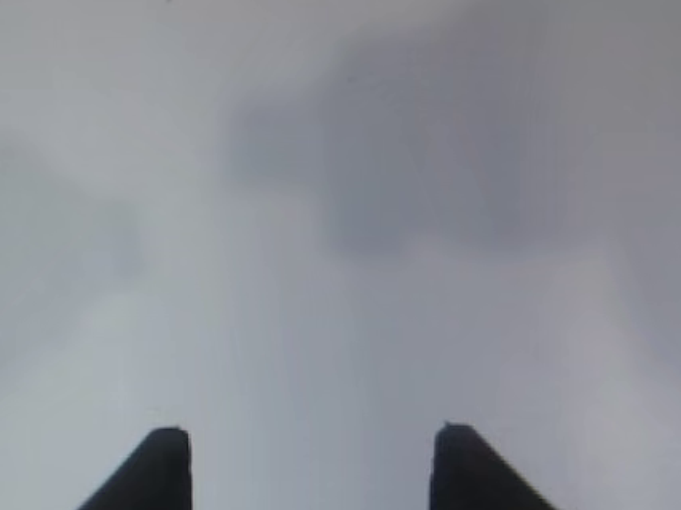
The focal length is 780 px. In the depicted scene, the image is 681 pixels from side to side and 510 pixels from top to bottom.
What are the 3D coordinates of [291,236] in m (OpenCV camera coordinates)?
(-0.015, -0.006, 0.239)

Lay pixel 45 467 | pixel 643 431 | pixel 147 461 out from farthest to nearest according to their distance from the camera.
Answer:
pixel 643 431 > pixel 45 467 > pixel 147 461

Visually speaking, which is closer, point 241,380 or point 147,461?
point 147,461

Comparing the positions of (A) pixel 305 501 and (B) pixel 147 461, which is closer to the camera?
(B) pixel 147 461

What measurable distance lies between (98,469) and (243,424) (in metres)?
0.046

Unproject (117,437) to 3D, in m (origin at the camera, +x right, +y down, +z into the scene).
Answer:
(-0.068, 0.056, 0.234)

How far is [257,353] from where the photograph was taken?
0.239 m

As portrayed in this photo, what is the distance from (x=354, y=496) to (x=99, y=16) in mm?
165

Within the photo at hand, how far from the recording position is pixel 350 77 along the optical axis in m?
0.241

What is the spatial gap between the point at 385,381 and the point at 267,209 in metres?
0.065

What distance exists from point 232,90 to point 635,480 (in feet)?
0.577

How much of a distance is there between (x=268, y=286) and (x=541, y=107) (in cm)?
10.0

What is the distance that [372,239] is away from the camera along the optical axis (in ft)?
0.795

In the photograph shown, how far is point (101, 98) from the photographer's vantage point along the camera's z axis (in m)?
0.232

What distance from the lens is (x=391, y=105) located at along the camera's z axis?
24.2 centimetres

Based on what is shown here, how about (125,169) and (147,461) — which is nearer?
(147,461)

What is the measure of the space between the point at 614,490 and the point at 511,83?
13.2 centimetres

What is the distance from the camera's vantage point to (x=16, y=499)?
0.757 feet

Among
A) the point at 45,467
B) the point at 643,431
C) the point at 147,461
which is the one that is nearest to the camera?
the point at 147,461

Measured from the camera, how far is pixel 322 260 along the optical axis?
0.241m

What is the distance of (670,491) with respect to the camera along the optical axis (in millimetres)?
256

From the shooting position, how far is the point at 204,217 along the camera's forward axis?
0.236 meters

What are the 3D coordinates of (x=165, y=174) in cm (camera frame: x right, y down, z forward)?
(-5.3, -2.4, 23.4)
